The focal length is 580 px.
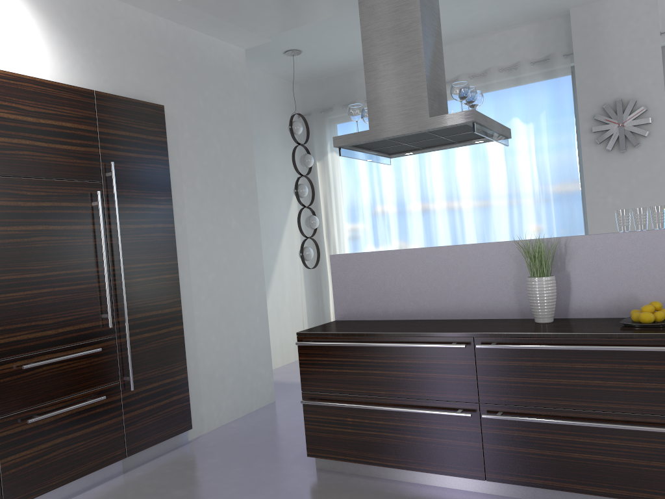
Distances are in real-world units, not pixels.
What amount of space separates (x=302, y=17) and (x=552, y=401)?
3425 millimetres

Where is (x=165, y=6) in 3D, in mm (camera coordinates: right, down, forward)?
(-1211, -1768, 4186)

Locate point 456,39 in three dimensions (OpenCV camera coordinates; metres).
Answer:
(1.36, -2.30, 6.32)

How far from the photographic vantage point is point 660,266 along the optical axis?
9.58 ft

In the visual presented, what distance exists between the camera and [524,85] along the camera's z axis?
19.7 feet

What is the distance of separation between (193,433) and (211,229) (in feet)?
5.19

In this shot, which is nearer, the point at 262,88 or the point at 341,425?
the point at 341,425

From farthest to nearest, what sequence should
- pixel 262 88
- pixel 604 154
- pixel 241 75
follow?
pixel 262 88, pixel 604 154, pixel 241 75

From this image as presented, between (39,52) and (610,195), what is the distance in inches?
197

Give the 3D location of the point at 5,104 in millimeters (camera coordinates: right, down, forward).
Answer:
(-1831, -809, 3224)

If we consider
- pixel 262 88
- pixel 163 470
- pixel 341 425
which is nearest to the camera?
pixel 341 425

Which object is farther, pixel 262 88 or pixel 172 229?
pixel 262 88

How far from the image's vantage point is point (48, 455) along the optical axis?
130 inches

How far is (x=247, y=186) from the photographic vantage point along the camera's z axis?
511 cm

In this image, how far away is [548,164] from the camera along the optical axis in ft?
19.7

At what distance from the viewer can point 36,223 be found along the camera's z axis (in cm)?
333

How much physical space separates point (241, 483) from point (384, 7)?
10.1ft

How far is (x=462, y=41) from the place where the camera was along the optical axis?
639 cm

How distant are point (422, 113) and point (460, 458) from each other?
6.66ft

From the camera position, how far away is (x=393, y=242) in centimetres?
688

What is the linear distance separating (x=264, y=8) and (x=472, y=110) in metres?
1.92

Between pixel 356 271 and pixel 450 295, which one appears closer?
pixel 450 295

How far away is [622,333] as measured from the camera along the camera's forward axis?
2597 mm
